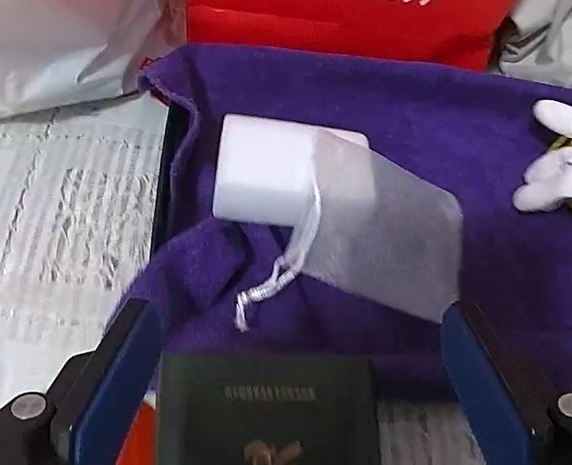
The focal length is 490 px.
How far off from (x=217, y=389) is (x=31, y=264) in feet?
0.463

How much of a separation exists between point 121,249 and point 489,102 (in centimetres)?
27.6

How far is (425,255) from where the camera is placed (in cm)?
25.6

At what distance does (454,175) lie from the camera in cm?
31.2

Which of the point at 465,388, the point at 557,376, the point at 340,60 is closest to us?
the point at 465,388

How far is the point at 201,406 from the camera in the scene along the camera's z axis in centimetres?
15.8

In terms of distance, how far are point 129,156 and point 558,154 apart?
268 mm

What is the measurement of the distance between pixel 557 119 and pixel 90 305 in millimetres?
314

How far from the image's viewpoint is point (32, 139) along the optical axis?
0.282 metres

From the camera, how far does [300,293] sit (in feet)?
0.808

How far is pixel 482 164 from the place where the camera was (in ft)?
1.053

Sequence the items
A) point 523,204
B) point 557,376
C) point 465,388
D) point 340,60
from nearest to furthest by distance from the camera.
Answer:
point 465,388
point 557,376
point 523,204
point 340,60

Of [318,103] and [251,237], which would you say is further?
[318,103]

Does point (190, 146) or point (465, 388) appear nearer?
point (465, 388)

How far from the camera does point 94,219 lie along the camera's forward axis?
261 mm

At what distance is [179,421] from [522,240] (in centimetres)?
23.8

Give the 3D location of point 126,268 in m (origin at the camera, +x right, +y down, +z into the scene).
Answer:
(-0.083, 0.020, 0.247)

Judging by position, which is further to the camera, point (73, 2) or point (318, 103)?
point (318, 103)

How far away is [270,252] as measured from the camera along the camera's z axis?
0.253 meters

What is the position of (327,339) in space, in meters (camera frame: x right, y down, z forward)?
(0.020, 0.052, 0.235)

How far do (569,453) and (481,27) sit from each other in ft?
1.036

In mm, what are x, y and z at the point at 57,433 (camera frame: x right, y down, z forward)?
(-38, 34, 72)

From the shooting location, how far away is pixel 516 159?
1.081ft
